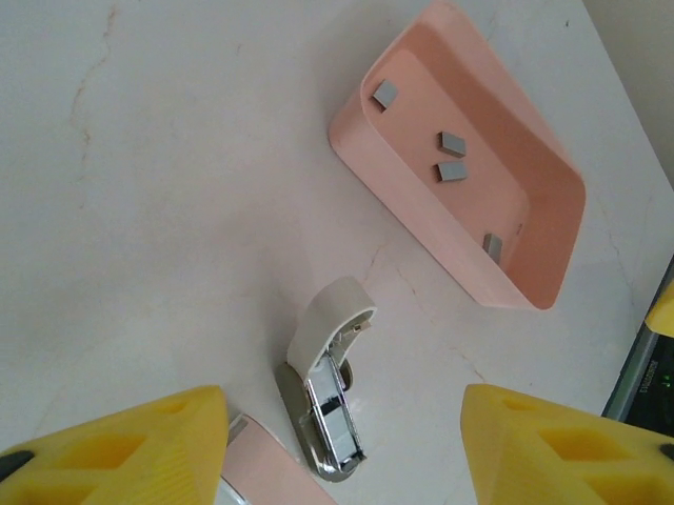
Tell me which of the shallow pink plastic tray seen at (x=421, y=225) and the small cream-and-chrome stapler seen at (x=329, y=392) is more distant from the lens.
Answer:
the shallow pink plastic tray
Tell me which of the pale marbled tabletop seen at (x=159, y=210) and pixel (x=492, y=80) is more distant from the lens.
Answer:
pixel (x=492, y=80)
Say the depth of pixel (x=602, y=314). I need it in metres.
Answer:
0.369 metres
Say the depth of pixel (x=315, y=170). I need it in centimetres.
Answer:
23.5 centimetres
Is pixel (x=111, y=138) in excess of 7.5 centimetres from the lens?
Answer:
yes
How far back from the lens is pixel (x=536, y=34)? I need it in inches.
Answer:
15.9 inches
